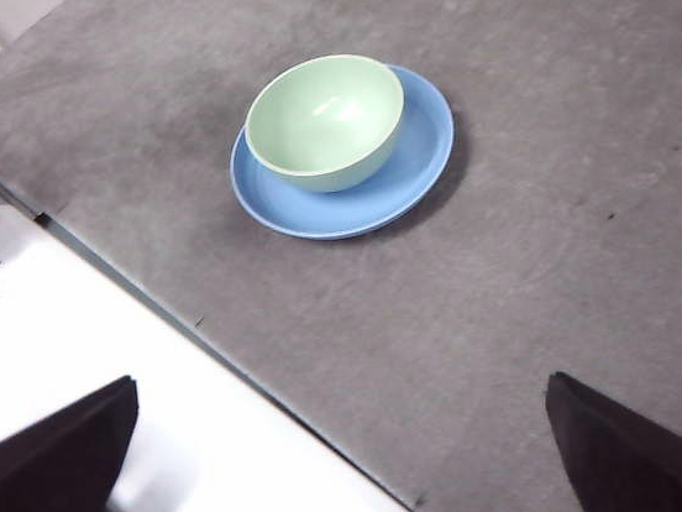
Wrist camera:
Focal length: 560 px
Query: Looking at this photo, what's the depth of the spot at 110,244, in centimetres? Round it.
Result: ~52 centimetres.
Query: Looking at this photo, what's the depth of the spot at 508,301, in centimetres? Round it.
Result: ~40 centimetres.
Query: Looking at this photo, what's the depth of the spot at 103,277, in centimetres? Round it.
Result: ~50 centimetres.
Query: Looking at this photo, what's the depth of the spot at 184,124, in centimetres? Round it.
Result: ~59 centimetres.
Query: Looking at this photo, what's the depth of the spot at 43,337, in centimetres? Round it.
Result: ~48 centimetres.
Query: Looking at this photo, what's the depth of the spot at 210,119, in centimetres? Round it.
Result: ~58 centimetres.
